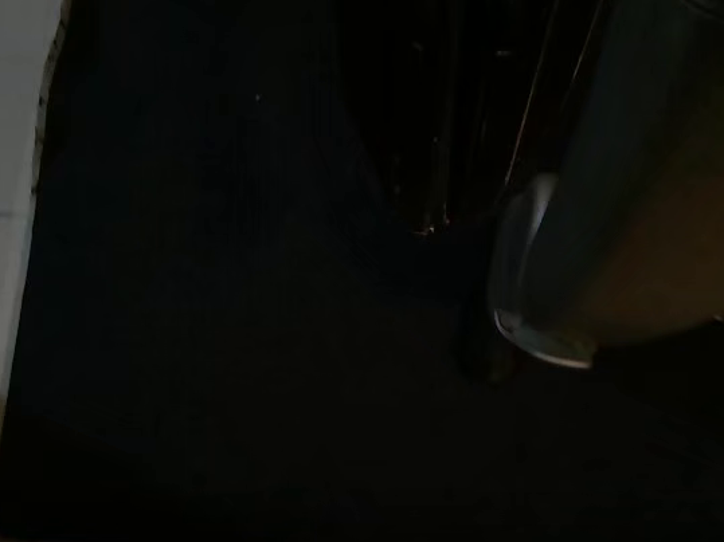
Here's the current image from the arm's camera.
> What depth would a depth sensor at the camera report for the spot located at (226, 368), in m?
About 0.584 meters
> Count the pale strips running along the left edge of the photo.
There is one pale strip along the left edge.
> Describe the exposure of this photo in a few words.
Heavily underexposed, mostly near black
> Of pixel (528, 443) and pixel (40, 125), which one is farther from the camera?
Pixel (40, 125)
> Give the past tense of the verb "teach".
Taught
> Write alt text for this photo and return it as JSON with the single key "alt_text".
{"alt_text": "A very dark close view of a black area, with a pale surface at the left edge and a blurry grey and brown shape with a shiny rim at the right."}
